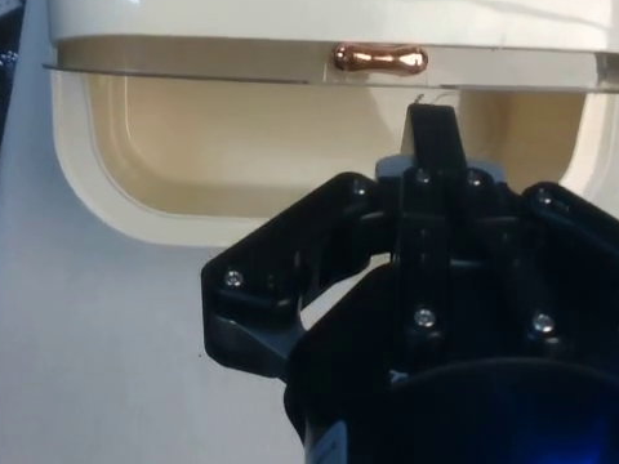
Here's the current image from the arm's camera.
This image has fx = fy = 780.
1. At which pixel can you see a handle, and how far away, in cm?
(377, 61), 36.6 cm
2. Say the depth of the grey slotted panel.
Can't see any grey slotted panel
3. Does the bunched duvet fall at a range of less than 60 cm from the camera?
No bunched duvet visible
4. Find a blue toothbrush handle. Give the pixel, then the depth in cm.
Not found
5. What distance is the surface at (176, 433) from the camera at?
67.8 cm
